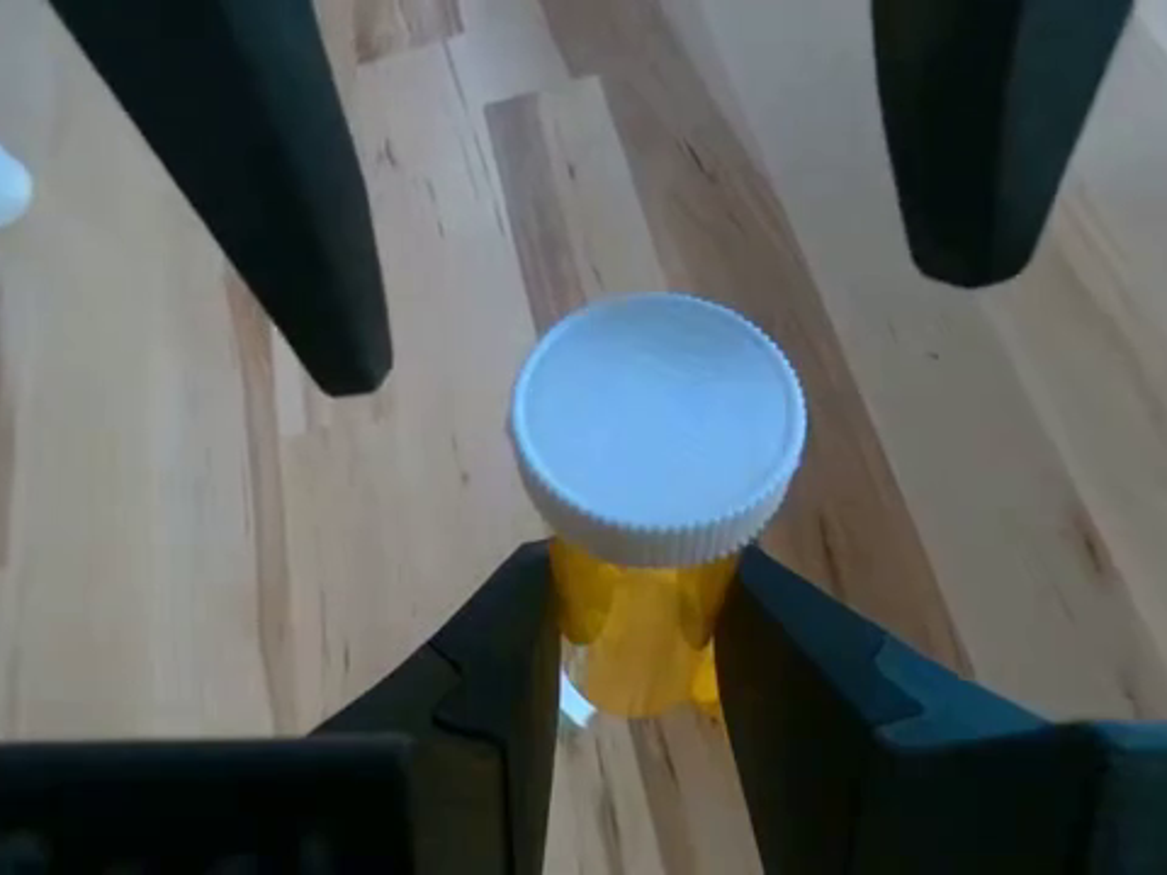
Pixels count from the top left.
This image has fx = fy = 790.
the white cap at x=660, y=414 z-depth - 0.07 metres
